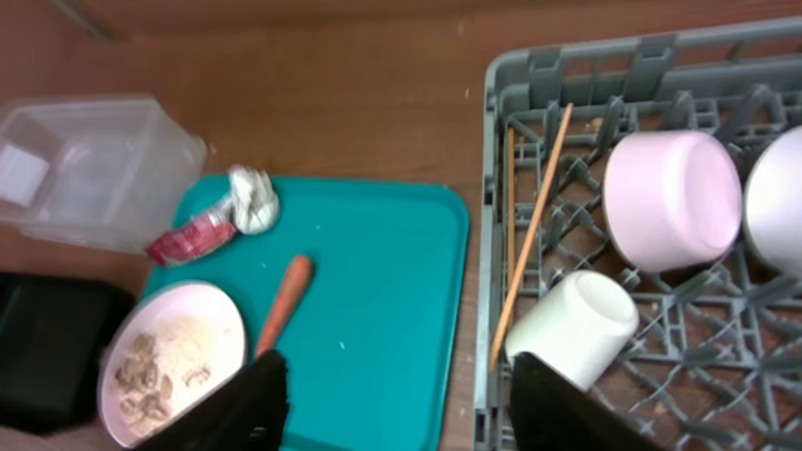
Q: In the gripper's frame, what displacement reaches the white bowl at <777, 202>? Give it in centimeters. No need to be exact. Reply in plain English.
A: Move the gripper 27 cm right, 4 cm down and 20 cm forward.
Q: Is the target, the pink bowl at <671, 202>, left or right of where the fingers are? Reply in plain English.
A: I'd say right.
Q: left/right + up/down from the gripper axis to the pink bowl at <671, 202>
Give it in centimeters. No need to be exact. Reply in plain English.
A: The sideways and vertical offset from the gripper's axis to the pink bowl at <671, 202> is 20 cm right and 4 cm down.
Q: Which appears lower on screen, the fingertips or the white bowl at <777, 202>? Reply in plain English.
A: The fingertips are lower in the picture.
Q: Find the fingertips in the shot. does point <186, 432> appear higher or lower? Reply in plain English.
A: In the shot, point <186, 432> appears lower than the fingertips.
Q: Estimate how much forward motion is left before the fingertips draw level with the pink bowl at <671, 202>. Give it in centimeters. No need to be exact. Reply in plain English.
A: The pink bowl at <671, 202>: 20 cm.
